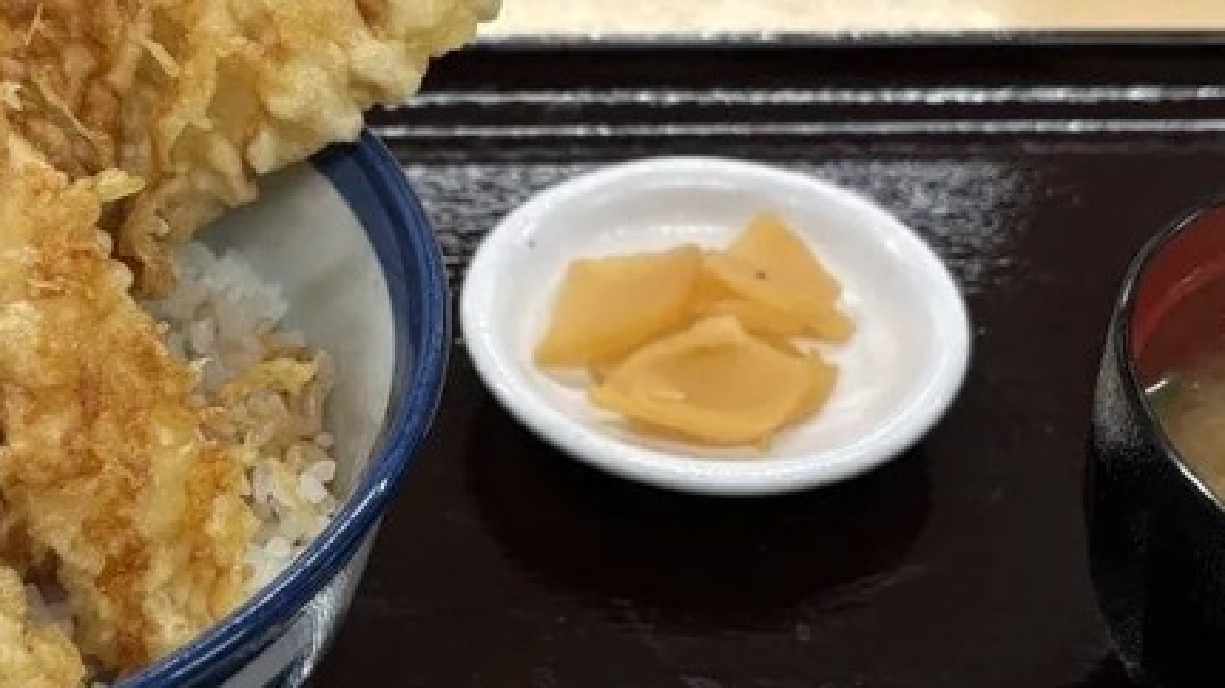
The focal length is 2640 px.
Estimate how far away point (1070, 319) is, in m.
0.450
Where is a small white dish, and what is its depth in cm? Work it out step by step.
Pixel: (711, 214)
Edge pixels: (461, 288), (967, 351)
Span in the image = √((967 − 461)² + (351 − 288)²) = 510 px
Actual span ≈ 8.6 cm
Depth = focal length × actual span / span in the image = 2640 × 8.6 / 510 = 44.5 cm
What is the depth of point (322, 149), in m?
0.375
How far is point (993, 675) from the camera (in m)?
0.389
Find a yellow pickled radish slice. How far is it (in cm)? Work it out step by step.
Pixel: (709, 385)
Edge pixels: (589, 390), (817, 379)
Span in the image = √((817 − 589)² + (390 − 379)²) = 228 px
Actual span ≈ 3.7 cm
Depth = focal length × actual span / span in the image = 2640 × 3.7 / 228 = 42.8 cm
